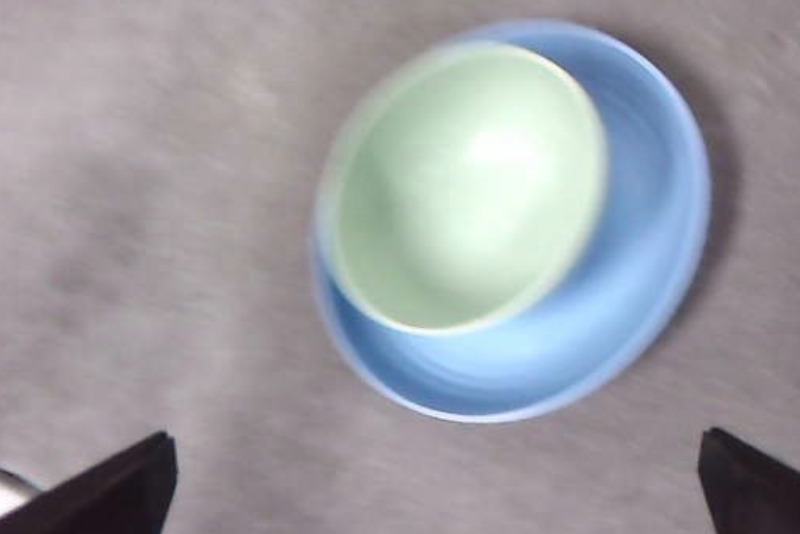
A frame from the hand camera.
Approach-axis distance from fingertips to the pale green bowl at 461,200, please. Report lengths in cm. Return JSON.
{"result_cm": 26.0}
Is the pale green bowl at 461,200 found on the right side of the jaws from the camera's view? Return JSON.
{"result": true}
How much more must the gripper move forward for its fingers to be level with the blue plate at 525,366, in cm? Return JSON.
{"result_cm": 19.5}
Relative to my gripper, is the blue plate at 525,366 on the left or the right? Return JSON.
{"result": "right"}
